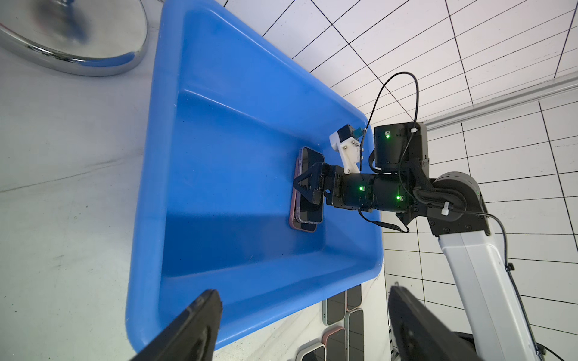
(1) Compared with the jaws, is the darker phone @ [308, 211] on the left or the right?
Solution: Pretty sure it's right.
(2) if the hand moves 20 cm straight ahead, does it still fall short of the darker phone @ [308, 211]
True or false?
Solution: True
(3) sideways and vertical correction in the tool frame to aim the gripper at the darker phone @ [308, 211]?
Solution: It's 2.4 cm right and 15.2 cm down in the gripper's frame.
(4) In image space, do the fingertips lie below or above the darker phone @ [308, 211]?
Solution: In the frame, the fingertips are below the darker phone @ [308, 211].
